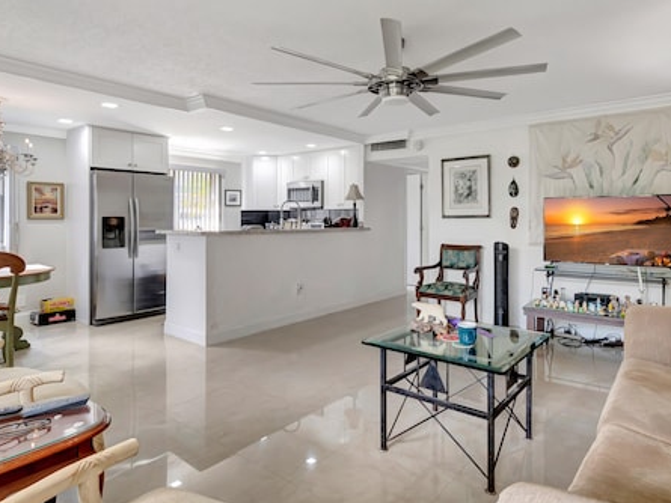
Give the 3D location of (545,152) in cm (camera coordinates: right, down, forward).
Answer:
(228, -108, 443)

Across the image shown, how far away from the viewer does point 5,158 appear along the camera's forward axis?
4287 millimetres

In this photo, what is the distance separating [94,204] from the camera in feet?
17.0

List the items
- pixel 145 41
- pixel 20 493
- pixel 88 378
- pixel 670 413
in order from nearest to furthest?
pixel 20 493 < pixel 670 413 < pixel 145 41 < pixel 88 378

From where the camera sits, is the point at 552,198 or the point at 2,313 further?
the point at 552,198

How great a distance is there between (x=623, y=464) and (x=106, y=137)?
18.6 ft

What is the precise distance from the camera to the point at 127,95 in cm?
397

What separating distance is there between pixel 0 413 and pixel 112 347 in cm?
291

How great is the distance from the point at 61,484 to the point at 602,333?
4627 millimetres

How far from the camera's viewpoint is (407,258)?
7.81m

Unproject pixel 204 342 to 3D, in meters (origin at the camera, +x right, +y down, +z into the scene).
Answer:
(-1.24, 0.86, 4.29)

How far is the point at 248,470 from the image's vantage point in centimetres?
219

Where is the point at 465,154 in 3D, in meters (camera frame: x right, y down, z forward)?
(1.61, -1.21, 5.11)

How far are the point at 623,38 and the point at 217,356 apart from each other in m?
3.99

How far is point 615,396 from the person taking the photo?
5.88ft

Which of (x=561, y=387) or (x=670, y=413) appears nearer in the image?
(x=670, y=413)

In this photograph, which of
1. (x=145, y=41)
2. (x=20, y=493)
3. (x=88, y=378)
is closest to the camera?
(x=20, y=493)

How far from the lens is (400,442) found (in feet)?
7.83

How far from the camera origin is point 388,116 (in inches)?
192

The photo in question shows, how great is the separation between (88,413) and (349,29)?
7.97 ft

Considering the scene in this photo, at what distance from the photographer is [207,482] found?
2110mm

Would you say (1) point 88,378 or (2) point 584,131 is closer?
(1) point 88,378

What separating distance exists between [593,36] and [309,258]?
3699 millimetres
